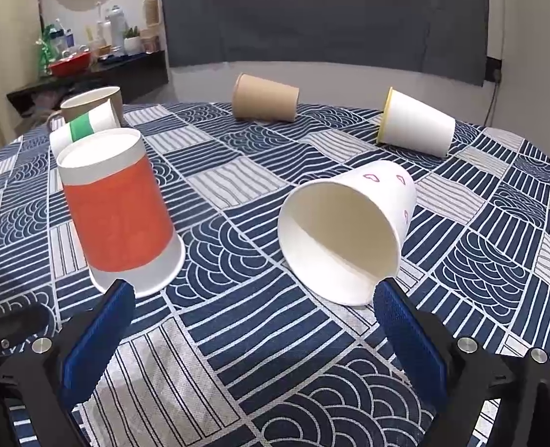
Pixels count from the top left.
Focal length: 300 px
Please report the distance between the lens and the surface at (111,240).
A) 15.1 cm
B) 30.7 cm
A
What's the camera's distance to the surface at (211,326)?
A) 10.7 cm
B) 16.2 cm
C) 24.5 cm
B
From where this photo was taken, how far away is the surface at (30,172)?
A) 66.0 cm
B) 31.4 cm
B
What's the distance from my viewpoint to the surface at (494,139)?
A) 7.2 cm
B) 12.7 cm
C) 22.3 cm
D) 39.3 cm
D
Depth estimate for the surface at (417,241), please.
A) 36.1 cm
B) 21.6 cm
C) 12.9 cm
B
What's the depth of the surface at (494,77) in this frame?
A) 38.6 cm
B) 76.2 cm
B
